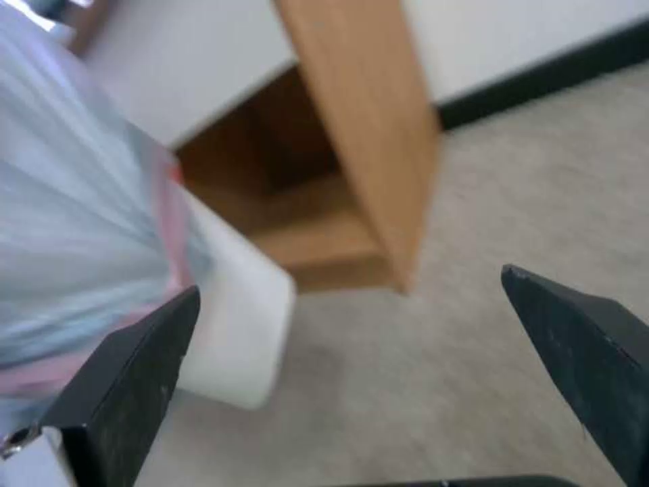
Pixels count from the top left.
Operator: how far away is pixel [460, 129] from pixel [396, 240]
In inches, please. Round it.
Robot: 12
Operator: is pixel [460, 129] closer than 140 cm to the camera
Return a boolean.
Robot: True
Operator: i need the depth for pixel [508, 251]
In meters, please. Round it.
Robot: 0.44
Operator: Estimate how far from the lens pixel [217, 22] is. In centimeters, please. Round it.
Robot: 38
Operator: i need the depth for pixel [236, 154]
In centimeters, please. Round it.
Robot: 75
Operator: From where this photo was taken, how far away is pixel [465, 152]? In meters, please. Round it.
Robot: 0.62
